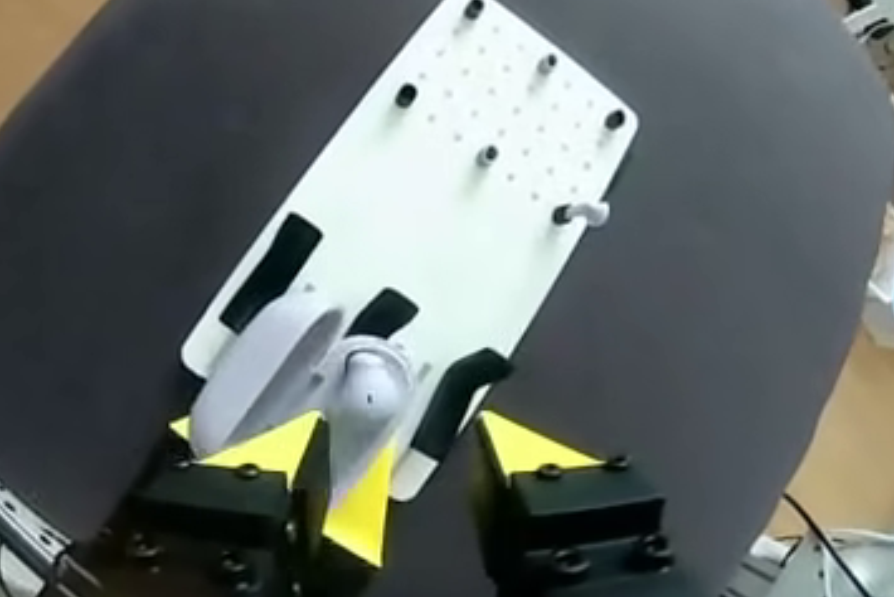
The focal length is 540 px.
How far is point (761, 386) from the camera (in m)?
0.36
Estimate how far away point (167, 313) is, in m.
0.28
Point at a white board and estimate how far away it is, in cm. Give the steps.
Location: (439, 227)
Endpoints: (313, 164), (534, 314)
Size in the image = sqrt((534 - 313)^2 + (314 - 164)^2) = 267 px
Real size ≈ 15.8 cm
Distance from the camera = focal length * real size / size in the image = 540 * 15.8 / 267 = 32.0 cm
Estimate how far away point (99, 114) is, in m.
0.28
